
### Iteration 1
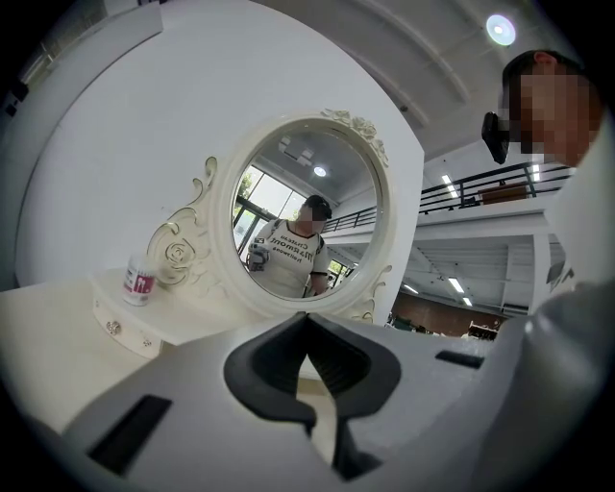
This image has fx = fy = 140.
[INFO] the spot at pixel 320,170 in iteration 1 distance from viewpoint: 43 centimetres.

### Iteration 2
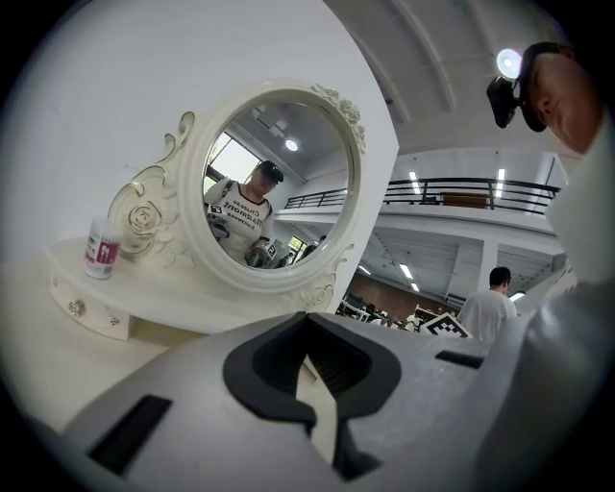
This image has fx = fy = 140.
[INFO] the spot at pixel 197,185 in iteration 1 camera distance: 27 centimetres.
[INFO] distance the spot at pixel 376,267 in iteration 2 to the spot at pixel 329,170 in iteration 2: 549 centimetres.
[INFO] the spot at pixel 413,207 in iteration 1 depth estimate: 59 centimetres.
